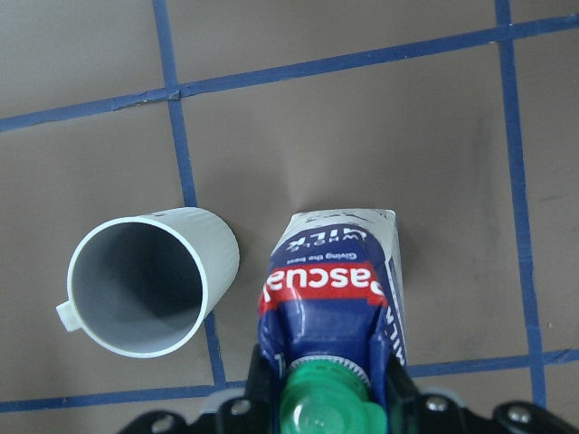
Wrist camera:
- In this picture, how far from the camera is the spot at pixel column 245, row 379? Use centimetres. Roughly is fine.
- 34 centimetres
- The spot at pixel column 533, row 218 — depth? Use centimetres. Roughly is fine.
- 30 centimetres
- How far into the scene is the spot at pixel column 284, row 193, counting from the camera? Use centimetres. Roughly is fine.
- 31 centimetres
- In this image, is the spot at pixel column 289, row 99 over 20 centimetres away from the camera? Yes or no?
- Yes
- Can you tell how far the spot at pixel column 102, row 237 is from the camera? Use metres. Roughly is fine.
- 0.25 metres
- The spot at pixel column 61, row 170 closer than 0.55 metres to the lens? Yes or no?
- Yes
